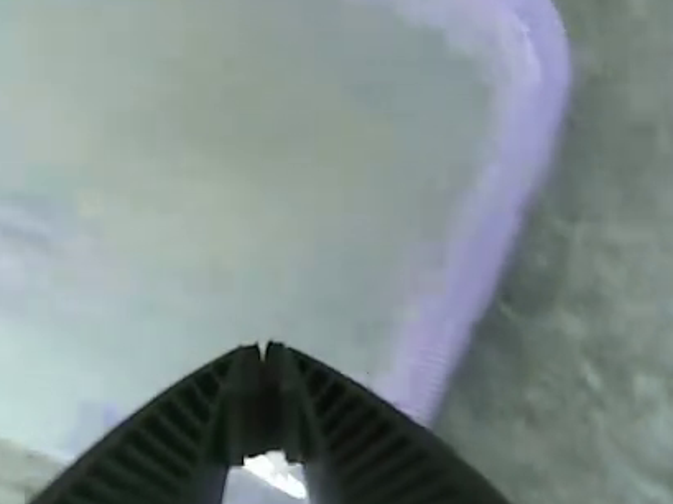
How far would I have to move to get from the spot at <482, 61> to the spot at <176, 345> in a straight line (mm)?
approximately 94 mm
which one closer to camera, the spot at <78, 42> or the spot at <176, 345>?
the spot at <78, 42>
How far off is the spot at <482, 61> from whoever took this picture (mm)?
approximately 147 mm
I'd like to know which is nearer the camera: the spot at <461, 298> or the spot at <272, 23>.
the spot at <272, 23>
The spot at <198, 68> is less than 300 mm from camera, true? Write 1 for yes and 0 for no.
1
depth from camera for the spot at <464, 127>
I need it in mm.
approximately 153 mm
